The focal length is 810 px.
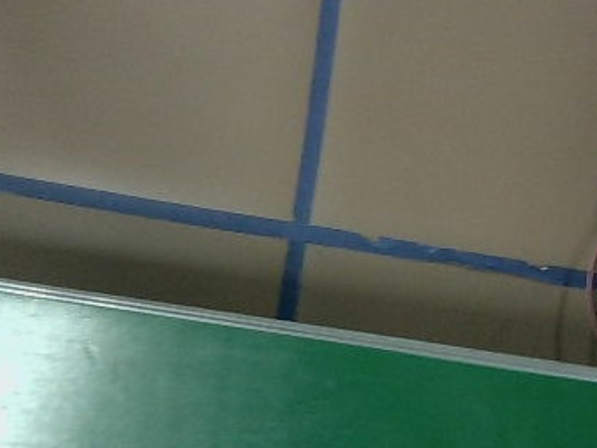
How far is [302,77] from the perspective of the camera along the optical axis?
0.429m

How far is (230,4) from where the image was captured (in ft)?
1.419

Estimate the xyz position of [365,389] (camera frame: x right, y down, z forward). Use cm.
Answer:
(3.0, 7.4, 36.2)

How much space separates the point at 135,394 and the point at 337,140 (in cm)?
16.1

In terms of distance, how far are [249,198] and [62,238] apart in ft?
0.332

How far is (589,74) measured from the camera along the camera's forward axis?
0.409 meters

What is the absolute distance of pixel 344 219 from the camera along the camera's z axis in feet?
1.406

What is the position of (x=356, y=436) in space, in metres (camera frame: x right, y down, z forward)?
(0.026, 0.096, 0.363)

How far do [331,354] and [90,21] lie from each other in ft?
0.711

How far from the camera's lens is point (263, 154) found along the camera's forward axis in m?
0.433

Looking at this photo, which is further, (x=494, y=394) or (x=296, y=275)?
(x=296, y=275)

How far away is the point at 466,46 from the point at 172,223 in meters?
0.178

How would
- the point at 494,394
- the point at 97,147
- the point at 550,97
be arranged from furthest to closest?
the point at 97,147 > the point at 550,97 > the point at 494,394

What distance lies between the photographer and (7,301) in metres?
0.382

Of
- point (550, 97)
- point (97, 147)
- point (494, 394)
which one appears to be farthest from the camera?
point (97, 147)

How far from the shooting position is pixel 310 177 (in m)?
0.430

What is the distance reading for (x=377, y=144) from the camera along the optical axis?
0.425m

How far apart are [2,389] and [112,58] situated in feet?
0.572

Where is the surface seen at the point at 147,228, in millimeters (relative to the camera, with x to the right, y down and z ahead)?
(-78, 3, 442)

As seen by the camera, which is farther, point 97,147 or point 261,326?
point 97,147

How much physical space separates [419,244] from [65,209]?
0.612ft

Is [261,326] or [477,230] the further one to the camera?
[477,230]

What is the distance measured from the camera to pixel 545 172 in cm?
41.4
